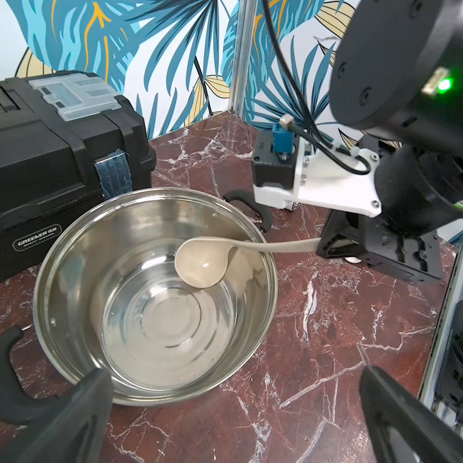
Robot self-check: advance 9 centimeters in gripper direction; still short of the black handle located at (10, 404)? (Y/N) N
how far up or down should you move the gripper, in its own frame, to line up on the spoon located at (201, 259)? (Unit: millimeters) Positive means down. 136
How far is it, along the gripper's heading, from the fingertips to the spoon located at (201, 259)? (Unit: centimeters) 28.5
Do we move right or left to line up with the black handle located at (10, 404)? left
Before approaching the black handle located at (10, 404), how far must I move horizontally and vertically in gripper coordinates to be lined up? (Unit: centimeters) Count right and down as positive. (-16.9, 10.9)
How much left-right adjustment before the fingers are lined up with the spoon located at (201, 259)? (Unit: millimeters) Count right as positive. -54
